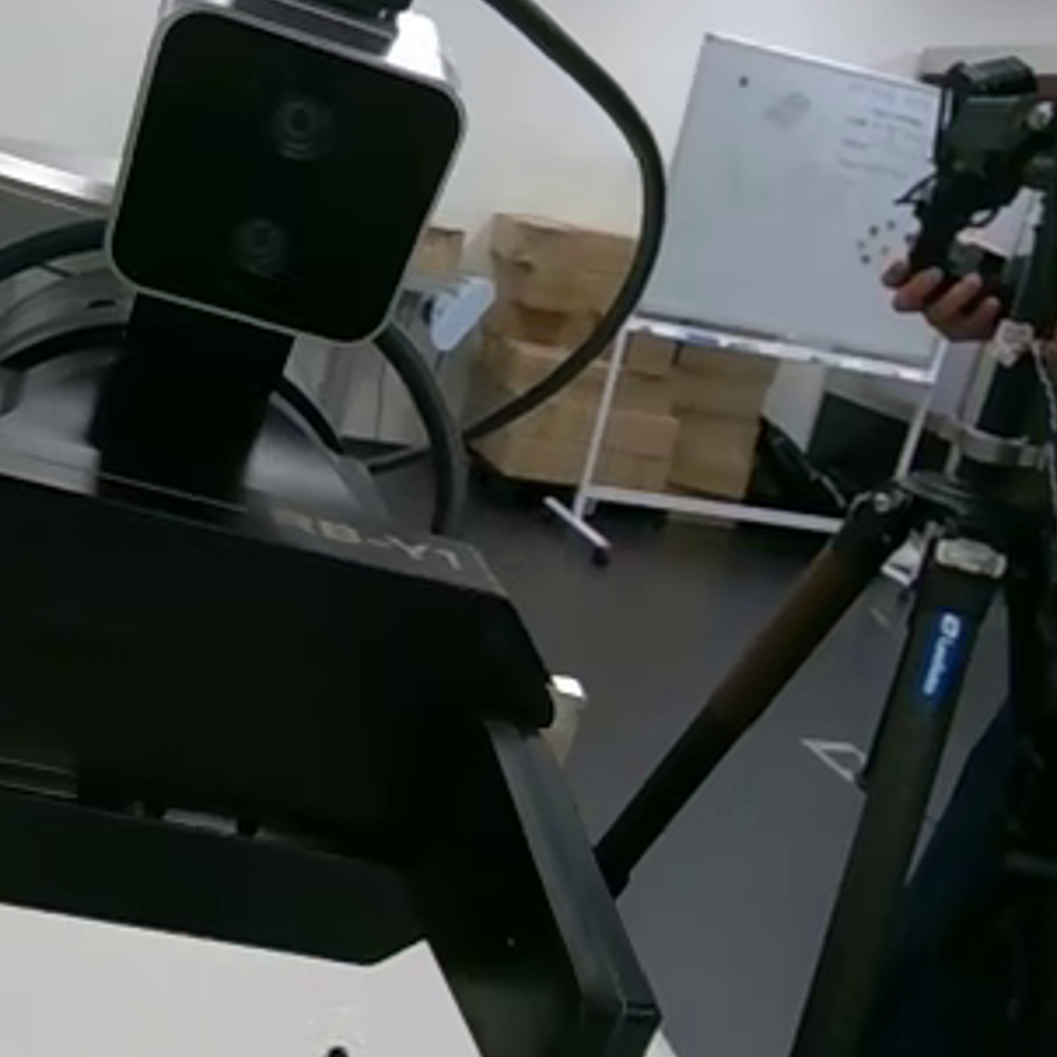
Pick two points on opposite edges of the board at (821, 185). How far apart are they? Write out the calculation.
Physical size ≈ 91.1 cm
Edge pixels: (787, 340), (848, 67)
Size in pixels = sqrt((848 - 787)^2 + (340 - 67)^2) = 280 px
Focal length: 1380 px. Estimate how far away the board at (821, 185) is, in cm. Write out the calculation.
Depth = focal length * physical size / size in pixels = 1380 * 91.1 / 280 = 449.0 cm
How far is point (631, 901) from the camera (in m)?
2.632
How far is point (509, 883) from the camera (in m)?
0.177
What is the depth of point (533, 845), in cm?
17.5
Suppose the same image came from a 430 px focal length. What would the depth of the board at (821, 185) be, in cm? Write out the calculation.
Depth = focal length * physical size / size in pixels = 430 * 91.1 / 280 = 139.9 cm
